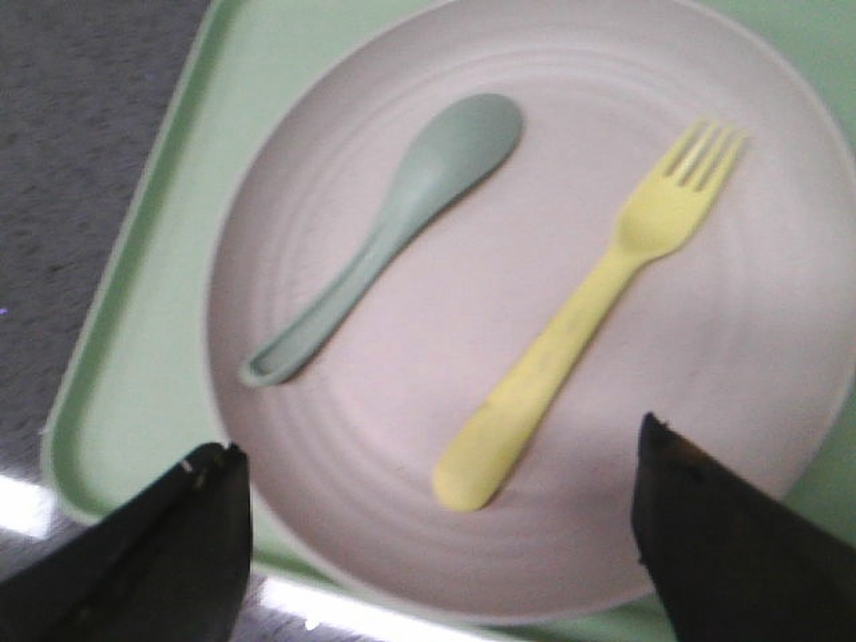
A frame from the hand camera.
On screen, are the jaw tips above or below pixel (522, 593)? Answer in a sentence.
In the image, the jaw tips are above pixel (522, 593).
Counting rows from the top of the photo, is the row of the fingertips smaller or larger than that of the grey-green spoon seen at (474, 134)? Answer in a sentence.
The row number is larger for the fingertips.
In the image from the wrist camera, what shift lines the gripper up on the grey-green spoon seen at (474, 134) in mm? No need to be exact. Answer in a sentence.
Centering the claw on the grey-green spoon seen at (474, 134) means moving it 15 mm right and 43 mm up.
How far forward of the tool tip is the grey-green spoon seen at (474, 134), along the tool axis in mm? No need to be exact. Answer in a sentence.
Ignoring sideways offset, the grey-green spoon seen at (474, 134) is ahead of the fingertips along the gripper's axis by 166 mm.
